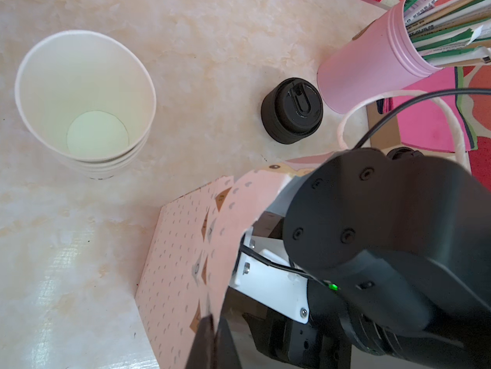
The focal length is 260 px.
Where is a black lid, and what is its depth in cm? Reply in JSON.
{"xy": [292, 103], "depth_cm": 38.7}
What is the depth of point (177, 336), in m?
0.138
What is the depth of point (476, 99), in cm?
68.7
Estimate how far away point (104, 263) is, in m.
0.308
